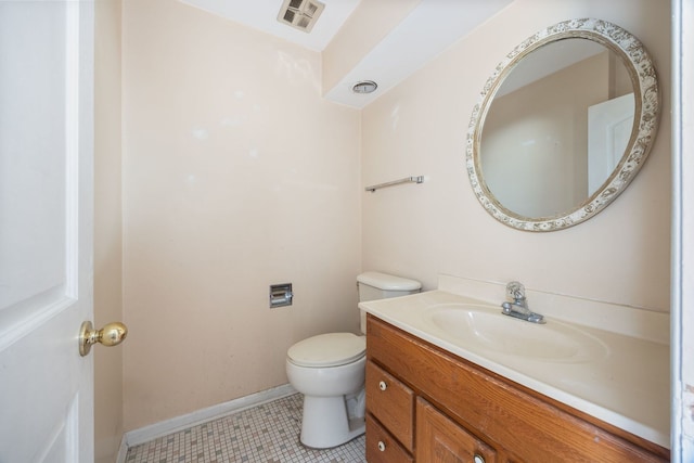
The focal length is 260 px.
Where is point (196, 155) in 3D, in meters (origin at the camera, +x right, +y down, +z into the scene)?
(-0.86, -0.44, 1.49)

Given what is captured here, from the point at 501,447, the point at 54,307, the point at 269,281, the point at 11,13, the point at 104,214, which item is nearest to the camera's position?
the point at 11,13

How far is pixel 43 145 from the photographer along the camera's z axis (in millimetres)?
386

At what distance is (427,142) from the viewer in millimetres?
1468

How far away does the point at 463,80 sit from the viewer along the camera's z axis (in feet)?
4.17

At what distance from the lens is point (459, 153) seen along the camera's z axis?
129cm

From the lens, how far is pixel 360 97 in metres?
1.88

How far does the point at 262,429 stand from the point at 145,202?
1.40 meters

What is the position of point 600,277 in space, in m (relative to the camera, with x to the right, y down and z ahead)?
(0.84, 0.15, 0.86)

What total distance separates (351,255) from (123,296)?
4.54 feet

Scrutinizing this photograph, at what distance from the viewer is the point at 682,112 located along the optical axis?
1.21ft

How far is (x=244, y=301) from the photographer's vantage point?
162 centimetres

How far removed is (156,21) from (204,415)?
2214 mm

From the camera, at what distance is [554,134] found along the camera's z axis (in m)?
0.97

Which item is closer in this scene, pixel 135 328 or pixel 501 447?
pixel 501 447

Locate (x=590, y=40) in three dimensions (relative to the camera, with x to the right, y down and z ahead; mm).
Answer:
(819, -642, 872)

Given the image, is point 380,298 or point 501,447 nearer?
point 501,447

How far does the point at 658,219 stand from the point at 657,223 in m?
0.01

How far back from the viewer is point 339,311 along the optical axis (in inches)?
77.0

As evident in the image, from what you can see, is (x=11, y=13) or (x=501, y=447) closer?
(x=11, y=13)

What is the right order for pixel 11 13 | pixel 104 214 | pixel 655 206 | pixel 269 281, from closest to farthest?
1. pixel 11 13
2. pixel 655 206
3. pixel 104 214
4. pixel 269 281

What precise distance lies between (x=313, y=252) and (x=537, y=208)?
52.2 inches

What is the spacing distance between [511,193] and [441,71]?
30.5 inches
